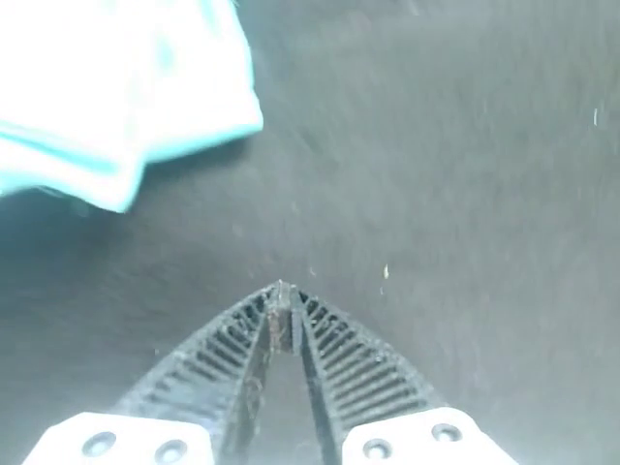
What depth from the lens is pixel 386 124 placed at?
17.9 centimetres

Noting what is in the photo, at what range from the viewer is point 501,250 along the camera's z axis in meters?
0.180

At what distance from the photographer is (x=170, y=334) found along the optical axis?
0.169 m

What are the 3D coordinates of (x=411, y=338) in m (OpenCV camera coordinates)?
(0.042, 0.045, 0.175)

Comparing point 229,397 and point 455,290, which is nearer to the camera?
point 229,397

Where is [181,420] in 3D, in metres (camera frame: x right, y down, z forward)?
(-0.022, 0.035, 0.079)

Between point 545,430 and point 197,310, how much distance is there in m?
0.148

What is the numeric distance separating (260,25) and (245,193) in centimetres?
6.7

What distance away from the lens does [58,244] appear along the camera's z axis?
16.7 cm

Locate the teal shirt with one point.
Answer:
(106, 87)

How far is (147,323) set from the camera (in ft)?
0.553

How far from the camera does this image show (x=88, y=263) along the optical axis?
16.7cm

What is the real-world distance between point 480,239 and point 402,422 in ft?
0.393

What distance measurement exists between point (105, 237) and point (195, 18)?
0.303ft

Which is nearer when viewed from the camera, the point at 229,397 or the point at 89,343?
the point at 229,397

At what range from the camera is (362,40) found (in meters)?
0.180

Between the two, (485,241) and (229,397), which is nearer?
(229,397)

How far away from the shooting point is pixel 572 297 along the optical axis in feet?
0.596
